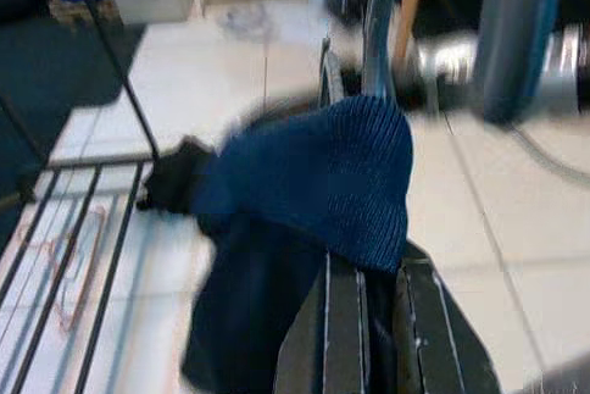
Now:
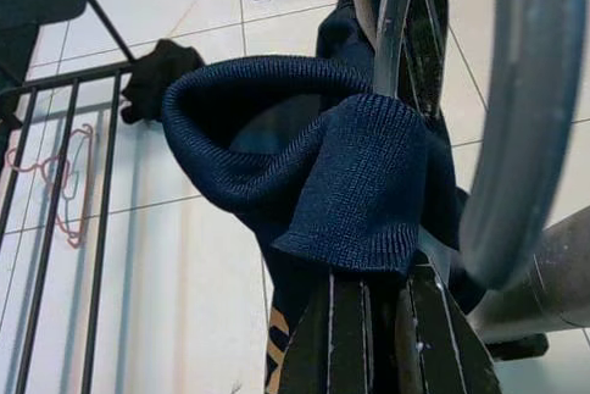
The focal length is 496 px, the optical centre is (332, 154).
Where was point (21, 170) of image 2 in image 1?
[30, 246]
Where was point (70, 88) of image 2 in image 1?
[91, 171]
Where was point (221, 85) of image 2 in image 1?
moved
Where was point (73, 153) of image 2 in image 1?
[83, 234]
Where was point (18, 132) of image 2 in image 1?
[34, 207]
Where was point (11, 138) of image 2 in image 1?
[24, 212]
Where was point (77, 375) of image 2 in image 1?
out of view
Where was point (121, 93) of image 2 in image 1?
[140, 181]
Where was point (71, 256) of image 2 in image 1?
[60, 342]
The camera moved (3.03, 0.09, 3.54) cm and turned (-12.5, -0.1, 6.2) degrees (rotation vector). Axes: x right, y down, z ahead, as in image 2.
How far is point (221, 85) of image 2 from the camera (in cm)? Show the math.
Same point in image 1: it moved, so can't triangulate
Depth ≈ 11.7 cm
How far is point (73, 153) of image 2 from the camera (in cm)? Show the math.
Same point in image 1: (83, 234)
Lens distortion: small
Without the rotation = (83, 234) rotated by (12.5, 0.1, -6.2) degrees = (92, 151)
Shift in x = 92 - 73 = 19 px
Pixels from centre = 92 - 332 = -240 px
Depth = (focal length × move right - pixels from centre × move ahead) / shift = (496 × 3.03 - (-240) × 3.54) / 19 = (1502.88 - (-849.6)) / 19 = 2352.48 / 19 = 123.8 cm
